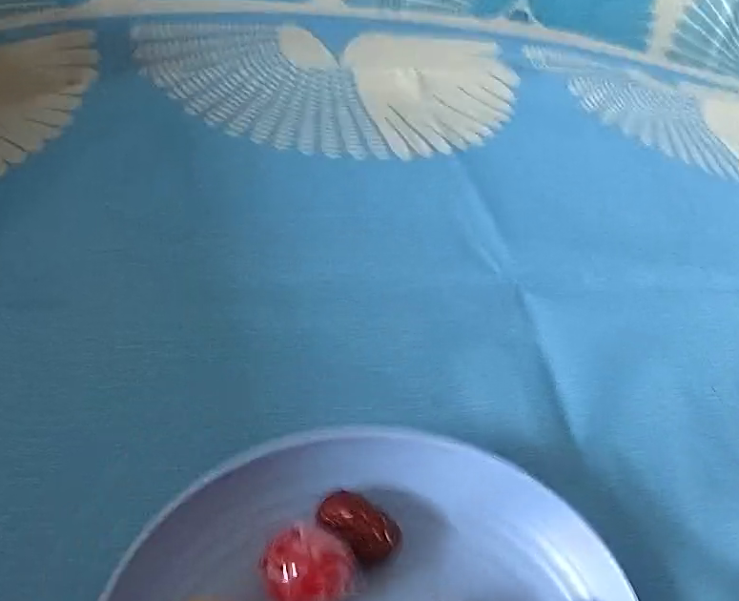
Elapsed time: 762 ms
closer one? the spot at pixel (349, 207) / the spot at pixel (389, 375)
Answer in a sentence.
Comparing the spot at pixel (349, 207) with the spot at pixel (389, 375), the nearer to the camera is the spot at pixel (389, 375).
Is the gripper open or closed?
can't tell, no gripper visible
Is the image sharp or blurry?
blurry
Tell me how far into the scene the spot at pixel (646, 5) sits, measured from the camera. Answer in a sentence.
The spot at pixel (646, 5) appears at a camera distance of 21.1 inches.
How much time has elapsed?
762 ms
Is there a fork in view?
no
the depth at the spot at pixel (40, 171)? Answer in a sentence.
The camera's distance to the spot at pixel (40, 171) comes out to 14.6 inches.
